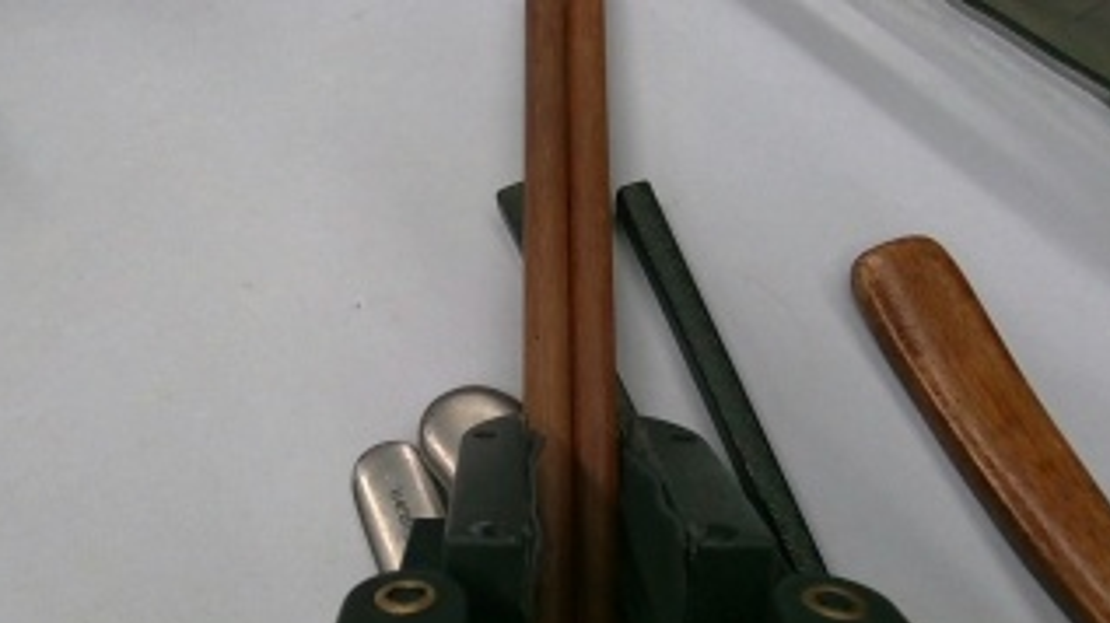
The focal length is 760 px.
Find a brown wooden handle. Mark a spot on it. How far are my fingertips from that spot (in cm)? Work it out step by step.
Where the fingertips would meet: pixel (560, 465), depth: about 11.2 cm
Brown wooden handle: pixel (936, 334), depth: about 11.8 cm
Forward = object depth - fingertip depth = 11.8 - 11.2 = 0.6 cm
Right of the fingertips: about 5.9 cm
Down from the fingertips: about -2.0 cm
Distance = sqrt(forward^2 + right^2 + down^2) = sqrt(0.6^2 + 5.9^2 + (-2.0)^2) = 6.3 cm
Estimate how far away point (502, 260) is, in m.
0.138
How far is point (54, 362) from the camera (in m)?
0.139
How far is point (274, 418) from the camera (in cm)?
13.0
